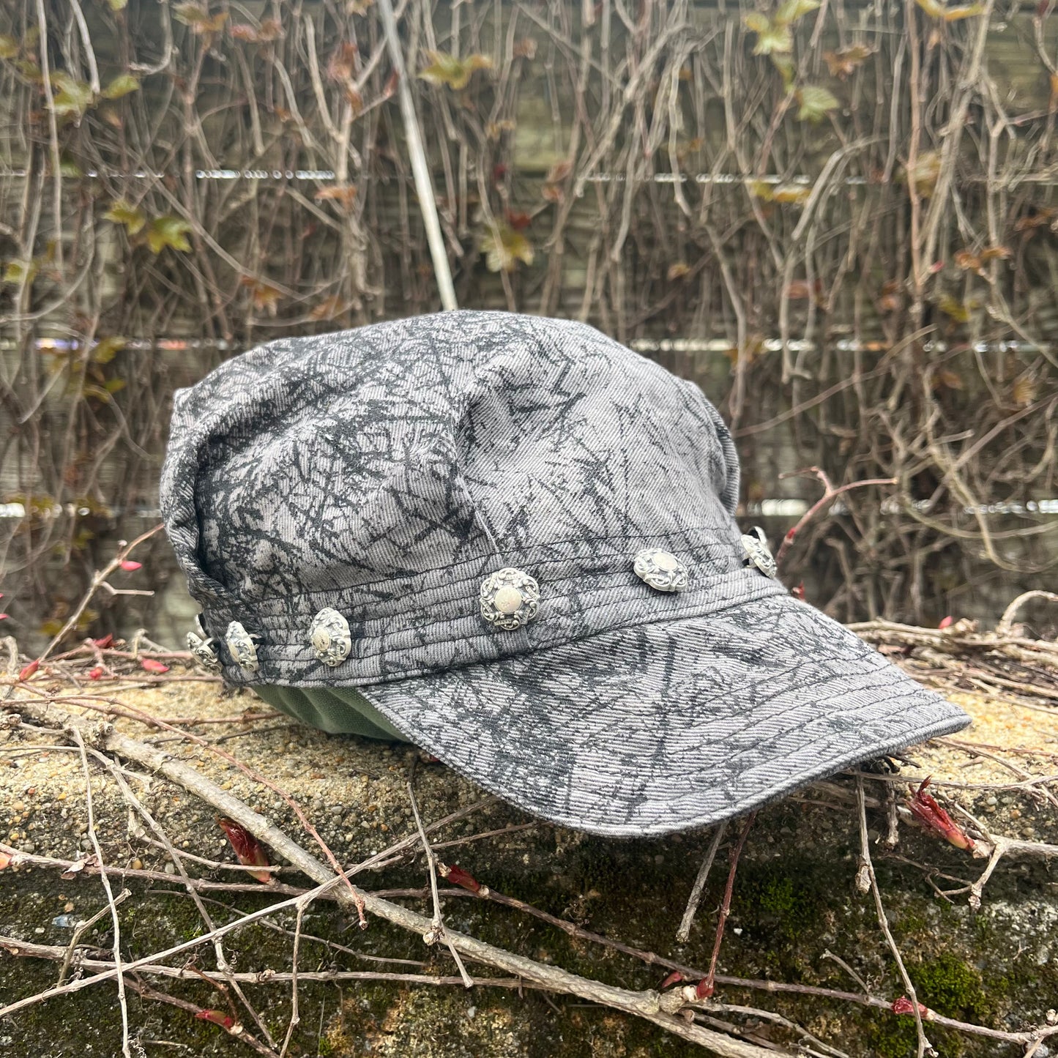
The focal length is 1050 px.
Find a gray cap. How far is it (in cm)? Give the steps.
Location: (516, 572)
Edge pixels: (180, 406), (955, 730)
Apparent size = sqrt((955 - 180)^2 + (730 - 406)^2) = 840 px
True size ≈ 25.3 cm
Depth = focal length * true size / apparent size = 1050 * 25.3 / 840 = 31.6 cm
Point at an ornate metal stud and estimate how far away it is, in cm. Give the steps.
Location: (509, 599)
Edge pixels: (496, 627), (522, 572)
Apparent size = sqrt((522 - 496)^2 + (627 - 572)^2) = 61 px
True size ≈ 1.8 cm
Depth = focal length * true size / apparent size = 1050 * 1.8 / 61 = 31.0 cm
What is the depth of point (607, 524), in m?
0.319
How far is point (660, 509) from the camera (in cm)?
33.0
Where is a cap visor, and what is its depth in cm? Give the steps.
Location: (668, 718)
Edge pixels: (406, 735), (960, 710)
Apparent size = sqrt((960 - 406)^2 + (735 - 710)^2) = 555 px
True size ≈ 15.4 cm
Depth = focal length * true size / apparent size = 1050 * 15.4 / 555 = 29.1 cm
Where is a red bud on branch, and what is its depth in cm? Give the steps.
Location: (937, 818)
Edge pixels: (913, 794), (969, 851)
Apparent size = sqrt((969 - 913)^2 + (851 - 794)^2) = 80 px
True size ≈ 2.4 cm
Depth = focal length * true size / apparent size = 1050 * 2.4 / 80 = 31.5 cm
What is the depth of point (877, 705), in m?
0.291
